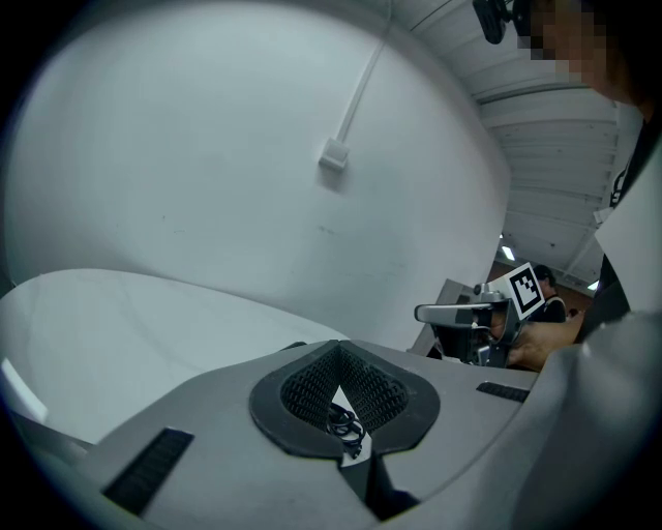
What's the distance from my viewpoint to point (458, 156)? Looks like 69 cm.
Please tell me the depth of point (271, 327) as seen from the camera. I'd say 44 cm.
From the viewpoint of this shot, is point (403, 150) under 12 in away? no
